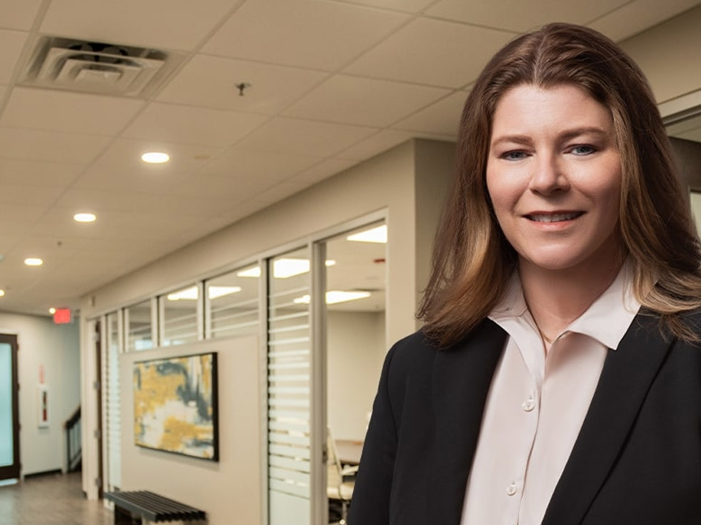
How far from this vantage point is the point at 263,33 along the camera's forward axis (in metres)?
3.49

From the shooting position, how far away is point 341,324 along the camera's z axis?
1421 cm

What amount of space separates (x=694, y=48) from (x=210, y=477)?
5.61 m

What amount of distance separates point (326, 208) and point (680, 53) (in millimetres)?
2929

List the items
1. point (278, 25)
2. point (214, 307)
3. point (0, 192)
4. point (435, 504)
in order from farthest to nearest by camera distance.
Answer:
point (214, 307), point (0, 192), point (278, 25), point (435, 504)

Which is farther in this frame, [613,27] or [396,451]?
[613,27]

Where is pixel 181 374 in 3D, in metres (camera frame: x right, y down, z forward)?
(-1.41, 0.94, 8.33)

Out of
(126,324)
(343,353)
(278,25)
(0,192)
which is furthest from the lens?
(343,353)

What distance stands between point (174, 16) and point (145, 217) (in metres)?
4.10

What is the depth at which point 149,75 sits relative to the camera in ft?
13.0

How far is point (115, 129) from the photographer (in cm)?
475

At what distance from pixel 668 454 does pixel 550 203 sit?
0.71ft

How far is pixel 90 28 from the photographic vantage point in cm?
343

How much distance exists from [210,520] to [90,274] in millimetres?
3834

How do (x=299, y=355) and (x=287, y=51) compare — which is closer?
(x=287, y=51)

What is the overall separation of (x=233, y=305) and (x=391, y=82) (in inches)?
157

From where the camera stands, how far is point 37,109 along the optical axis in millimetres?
4385

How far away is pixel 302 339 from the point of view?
6.42 metres

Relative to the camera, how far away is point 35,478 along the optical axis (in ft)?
51.5

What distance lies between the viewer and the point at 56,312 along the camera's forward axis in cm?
1392

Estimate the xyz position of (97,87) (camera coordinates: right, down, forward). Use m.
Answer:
(-1.04, -0.72, 4.07)

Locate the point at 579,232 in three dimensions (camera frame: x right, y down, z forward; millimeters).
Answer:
(186, -24, 828)
